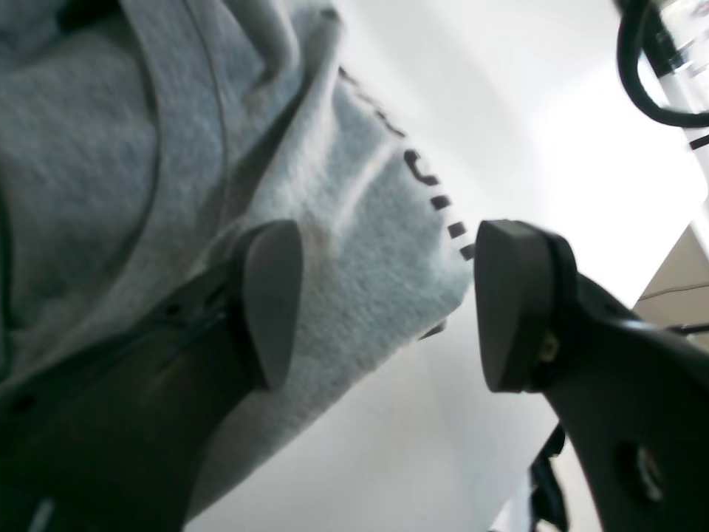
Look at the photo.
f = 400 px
does the spot at pixel (628,429) sit further than 5.2 inches away from the lens
Options: No | Yes
No

What is the depth value of the spot at pixel (564,380)?
Options: 3.1 inches | 6.5 inches
3.1 inches

Need to know if the spot at pixel (585,424) is further from the camera than the spot at pixel (459,161).
Options: Yes | No
No

Which one is farther, camera-wise: the spot at pixel (639,496) or the spot at pixel (429,492)?
Options: the spot at pixel (639,496) | the spot at pixel (429,492)
the spot at pixel (429,492)

Depth reading at the spot at pixel (367,473)?
Options: 16.1 inches | 8.1 inches
8.1 inches

